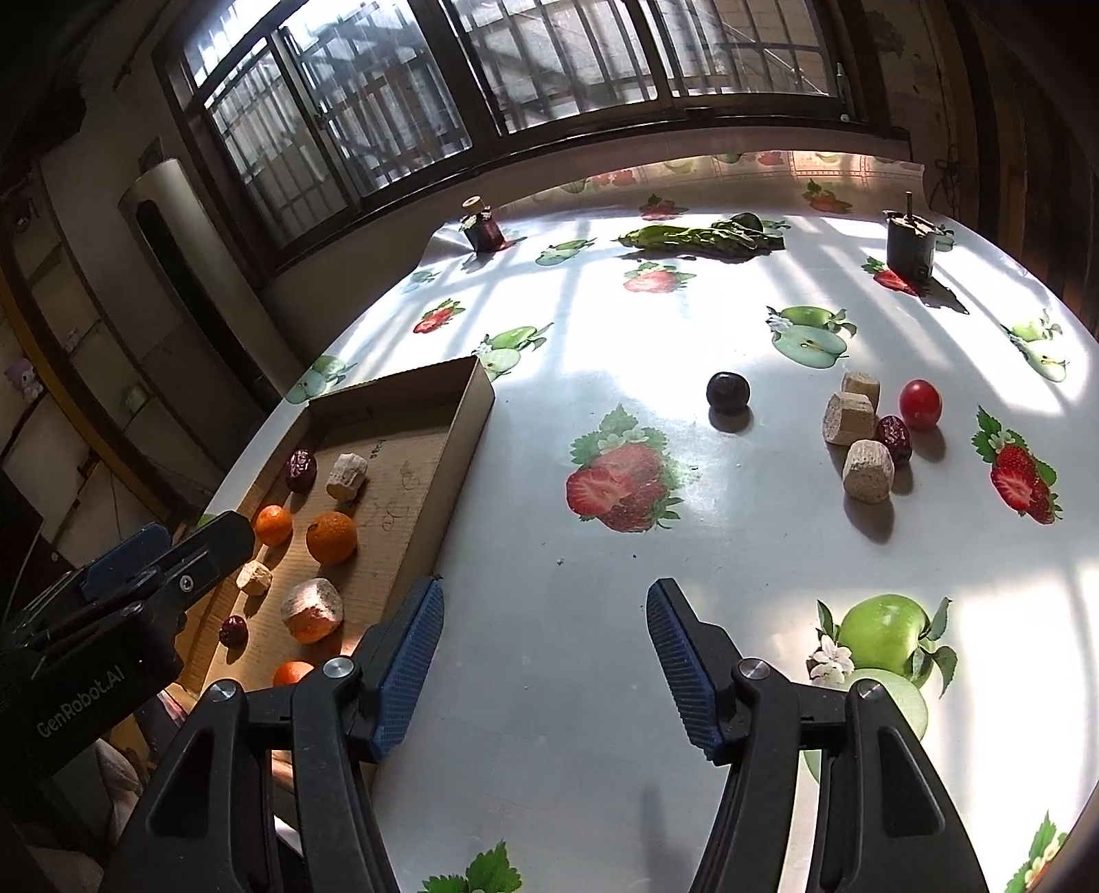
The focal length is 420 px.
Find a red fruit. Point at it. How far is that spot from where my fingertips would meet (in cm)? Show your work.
Where the fingertips would meet: at (546, 590), depth ≈ 12.9 cm
Red fruit: at (593, 491), depth ≈ 23.1 cm
Ahead = object depth − fingertip depth = 23.1 − 12.9 = 10.2 cm
Right of the fingertips ≈ 2.6 cm
Down from the fingertips ≈ -2.7 cm
Distance = √(ahead² + right² + down²) = √(10.2² + 2.6² + (-2.7)²) = 10.9 cm
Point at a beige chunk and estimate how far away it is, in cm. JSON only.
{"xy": [867, 469], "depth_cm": 15.6}
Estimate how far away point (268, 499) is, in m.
0.317
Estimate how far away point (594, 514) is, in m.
0.221
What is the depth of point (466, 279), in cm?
56.0
